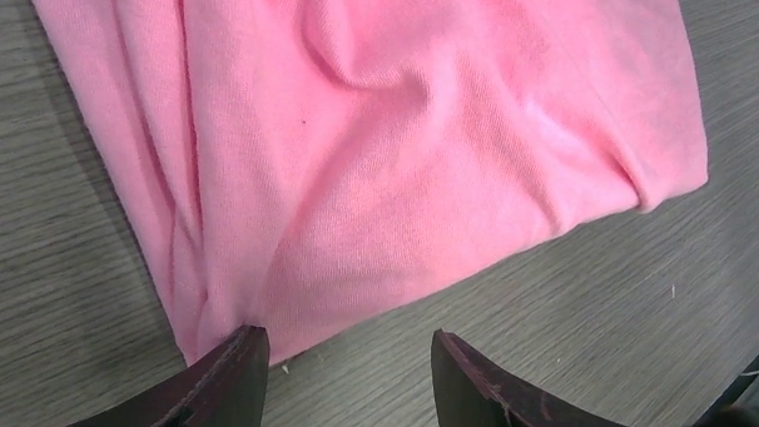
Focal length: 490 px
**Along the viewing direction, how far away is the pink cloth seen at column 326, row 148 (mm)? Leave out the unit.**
140

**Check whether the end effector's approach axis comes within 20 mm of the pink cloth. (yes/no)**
no

